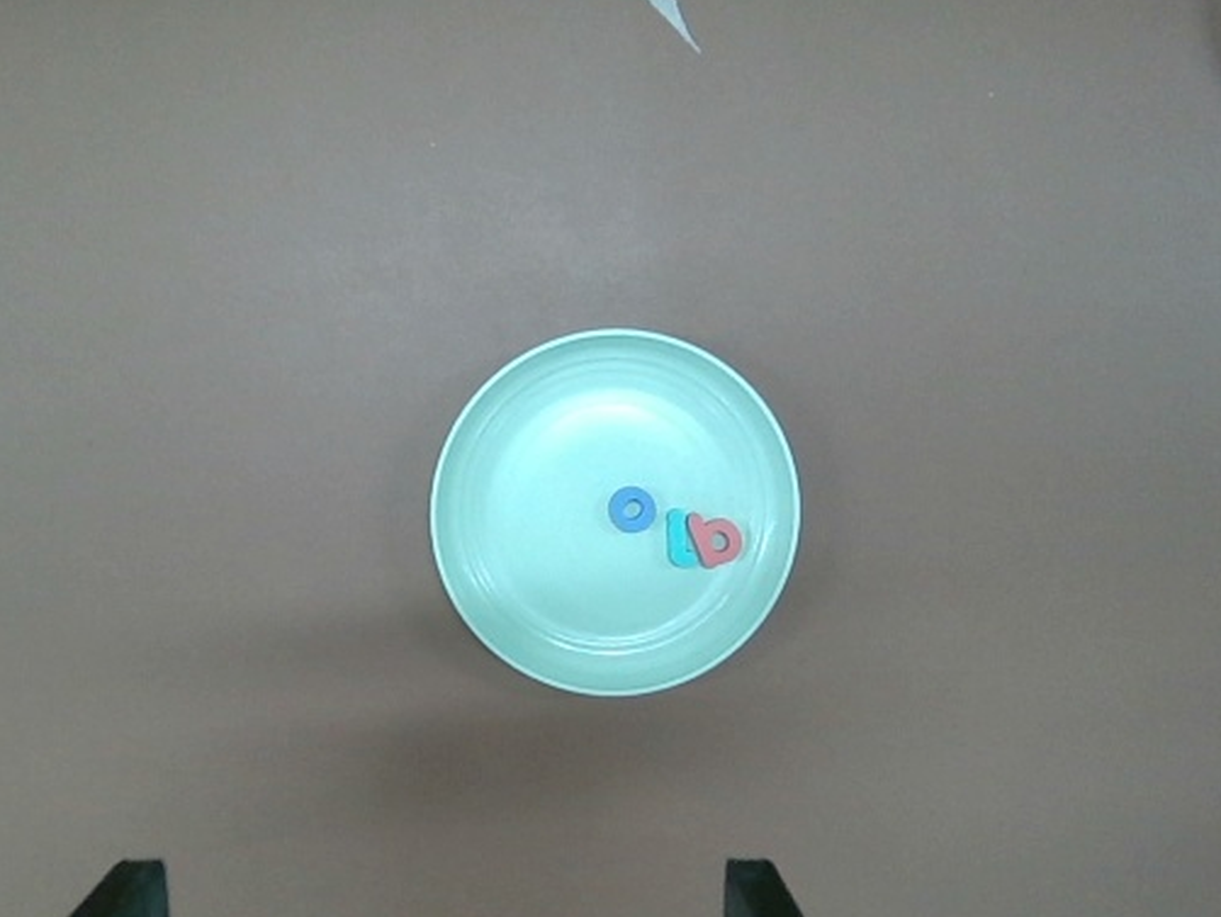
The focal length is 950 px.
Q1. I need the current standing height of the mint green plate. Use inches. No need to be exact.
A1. 1

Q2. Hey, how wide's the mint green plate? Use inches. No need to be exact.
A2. 8

